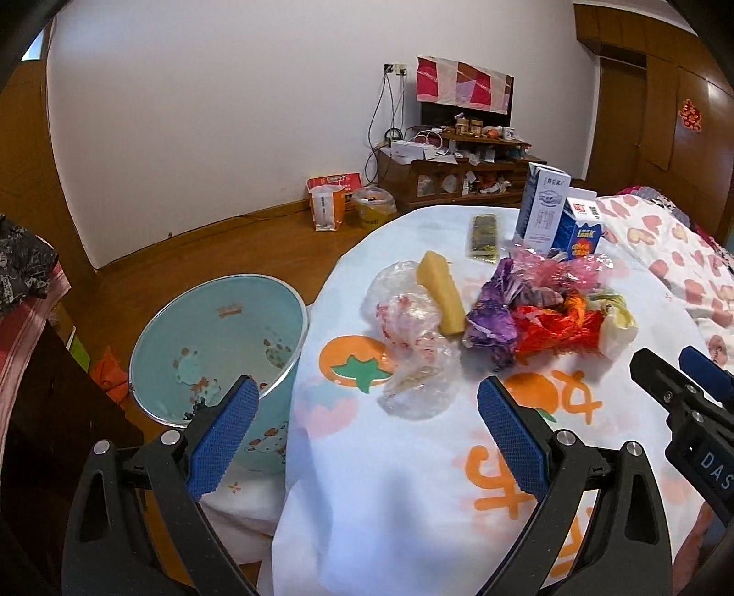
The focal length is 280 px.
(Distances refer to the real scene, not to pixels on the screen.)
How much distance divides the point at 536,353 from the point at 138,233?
2.323 meters

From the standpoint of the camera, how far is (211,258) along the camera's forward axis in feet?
5.102

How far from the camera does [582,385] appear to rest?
0.198m

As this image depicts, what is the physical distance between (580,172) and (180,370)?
4543 mm

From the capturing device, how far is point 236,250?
1606 millimetres

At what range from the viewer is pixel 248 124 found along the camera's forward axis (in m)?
1.450

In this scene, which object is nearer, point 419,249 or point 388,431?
point 388,431

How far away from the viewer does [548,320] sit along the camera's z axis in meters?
0.195

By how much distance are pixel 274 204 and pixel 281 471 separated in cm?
189.9

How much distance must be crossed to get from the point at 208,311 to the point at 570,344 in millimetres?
451

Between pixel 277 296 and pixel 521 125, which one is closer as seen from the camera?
pixel 277 296

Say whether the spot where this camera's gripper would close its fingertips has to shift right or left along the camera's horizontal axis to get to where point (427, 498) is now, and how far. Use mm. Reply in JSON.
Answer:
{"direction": "right", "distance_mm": 38}

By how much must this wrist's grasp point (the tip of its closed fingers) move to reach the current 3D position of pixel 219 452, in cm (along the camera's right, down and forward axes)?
(-4.6, 1.3, -6.0)

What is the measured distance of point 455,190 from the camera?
1850mm

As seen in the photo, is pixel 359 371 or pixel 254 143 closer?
pixel 359 371

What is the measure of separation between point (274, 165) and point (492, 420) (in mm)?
2001

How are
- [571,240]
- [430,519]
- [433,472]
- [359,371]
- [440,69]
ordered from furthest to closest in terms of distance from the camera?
[440,69]
[571,240]
[359,371]
[433,472]
[430,519]

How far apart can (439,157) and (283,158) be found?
103.5 cm

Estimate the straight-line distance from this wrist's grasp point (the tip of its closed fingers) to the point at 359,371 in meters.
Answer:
0.092

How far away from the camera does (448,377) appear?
0.624ft

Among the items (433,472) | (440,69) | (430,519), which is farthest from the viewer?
(440,69)

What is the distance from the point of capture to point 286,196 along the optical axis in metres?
1.883

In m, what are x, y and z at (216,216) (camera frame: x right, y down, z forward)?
(-1.086, -0.613, 1.760)

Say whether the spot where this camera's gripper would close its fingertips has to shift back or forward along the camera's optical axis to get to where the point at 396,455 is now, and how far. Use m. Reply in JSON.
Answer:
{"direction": "forward", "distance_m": 0.037}

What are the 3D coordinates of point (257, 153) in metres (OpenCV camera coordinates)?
(-0.734, -0.986, 1.603)

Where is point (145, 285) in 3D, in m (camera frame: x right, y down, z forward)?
(-1.387, -0.098, 1.368)

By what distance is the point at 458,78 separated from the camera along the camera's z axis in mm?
1516
